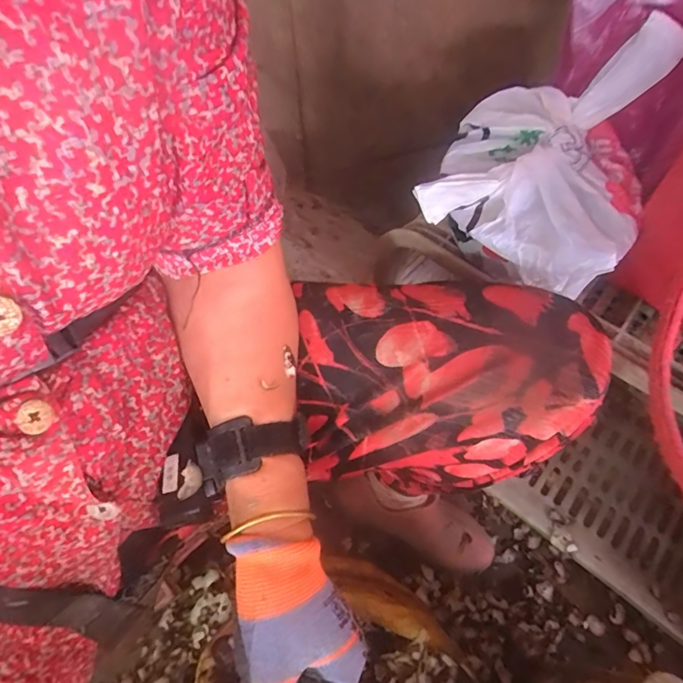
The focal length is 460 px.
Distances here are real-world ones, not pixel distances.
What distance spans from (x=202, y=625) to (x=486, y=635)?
0.373 m

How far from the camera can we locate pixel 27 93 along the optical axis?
0.547ft

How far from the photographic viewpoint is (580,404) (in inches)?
10.79

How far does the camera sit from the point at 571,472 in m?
0.639

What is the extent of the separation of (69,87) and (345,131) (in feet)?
2.304

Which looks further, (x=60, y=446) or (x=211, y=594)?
(x=211, y=594)

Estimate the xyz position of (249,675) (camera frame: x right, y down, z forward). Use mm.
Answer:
(-47, 172, 237)

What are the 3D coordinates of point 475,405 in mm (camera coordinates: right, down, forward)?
(83, 39, 284)

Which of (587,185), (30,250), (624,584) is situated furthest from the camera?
(624,584)

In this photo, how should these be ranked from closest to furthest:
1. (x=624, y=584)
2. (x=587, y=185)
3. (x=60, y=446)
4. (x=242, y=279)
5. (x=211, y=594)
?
(x=60, y=446), (x=242, y=279), (x=587, y=185), (x=624, y=584), (x=211, y=594)

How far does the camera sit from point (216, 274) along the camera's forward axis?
0.308 metres

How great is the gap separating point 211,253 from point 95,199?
11.1cm

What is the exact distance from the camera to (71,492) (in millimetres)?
244

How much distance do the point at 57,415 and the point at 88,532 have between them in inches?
3.36

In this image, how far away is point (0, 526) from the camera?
0.820 ft

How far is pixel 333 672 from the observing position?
246mm

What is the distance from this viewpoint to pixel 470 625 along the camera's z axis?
0.599 m

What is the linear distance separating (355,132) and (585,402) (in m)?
0.670

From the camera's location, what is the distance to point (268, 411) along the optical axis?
0.961 ft

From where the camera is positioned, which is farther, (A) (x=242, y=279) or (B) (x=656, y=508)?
(B) (x=656, y=508)

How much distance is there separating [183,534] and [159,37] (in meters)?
0.306

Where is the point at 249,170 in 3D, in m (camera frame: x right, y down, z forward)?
(-0.053, -0.100, 0.275)

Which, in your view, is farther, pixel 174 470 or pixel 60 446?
pixel 174 470
